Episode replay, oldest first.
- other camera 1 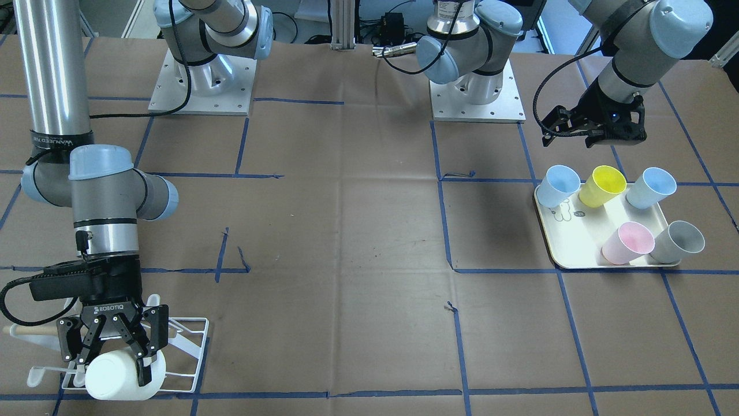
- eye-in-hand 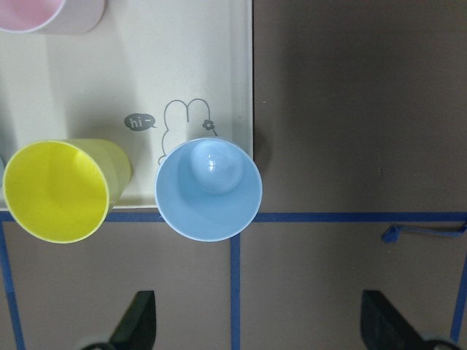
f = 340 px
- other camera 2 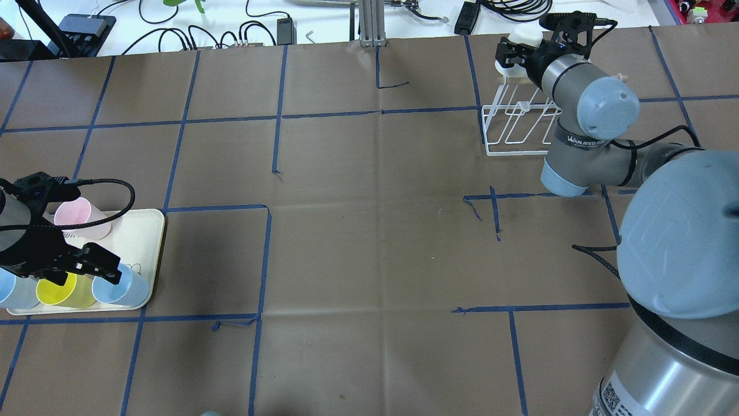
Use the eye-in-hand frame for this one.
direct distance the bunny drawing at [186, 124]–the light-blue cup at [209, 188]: 6.4 cm.
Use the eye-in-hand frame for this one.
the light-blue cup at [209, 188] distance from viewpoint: 32.0 cm.
